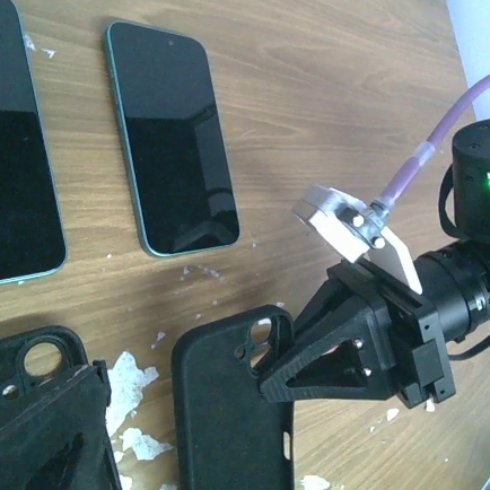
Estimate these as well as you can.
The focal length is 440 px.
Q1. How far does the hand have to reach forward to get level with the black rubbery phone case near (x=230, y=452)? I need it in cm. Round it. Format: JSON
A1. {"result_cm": 10}

